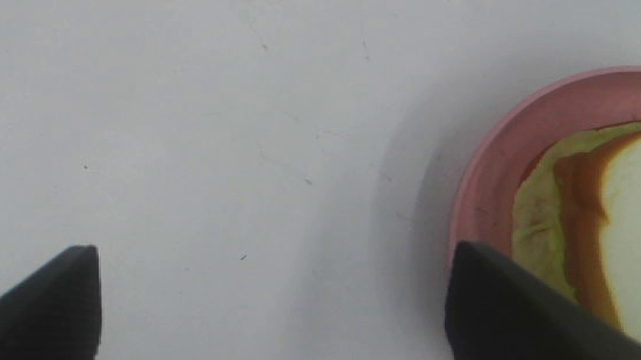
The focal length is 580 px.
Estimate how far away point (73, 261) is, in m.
0.10
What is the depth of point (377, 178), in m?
0.32
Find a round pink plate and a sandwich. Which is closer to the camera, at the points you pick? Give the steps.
Round pink plate: pixel (490, 159), depth ≈ 31.1 cm
Sandwich: pixel (600, 216), depth ≈ 27.2 cm
Comparison: 27.2 < 31.1
Closer to the camera: sandwich
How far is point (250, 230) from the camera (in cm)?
31.6
